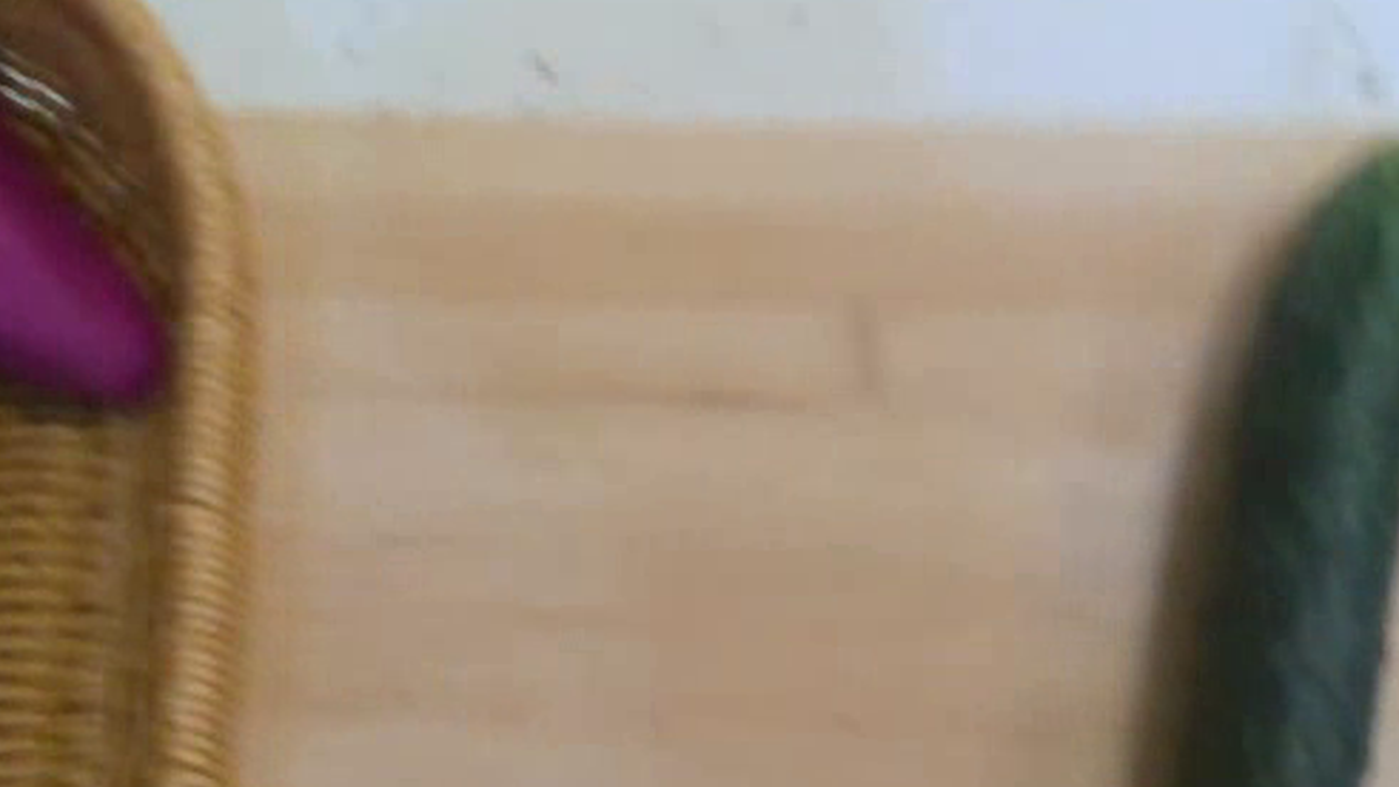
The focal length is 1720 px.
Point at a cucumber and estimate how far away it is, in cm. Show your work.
Position in the image: (1334, 389)
Opposite edges: (1204, 634), (1379, 662)
Size in pixels = √((1379 − 1204)² + (662 − 634)²) = 177 px
True size ≈ 3.2 cm
Depth = focal length × true size ÷ size in pixels = 1720 × 3.2 ÷ 177 = 31.1 cm
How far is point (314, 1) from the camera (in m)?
0.406
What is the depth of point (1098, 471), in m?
0.355
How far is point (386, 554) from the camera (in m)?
0.350
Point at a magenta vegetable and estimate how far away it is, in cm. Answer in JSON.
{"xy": [29, 297], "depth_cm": 33.5}
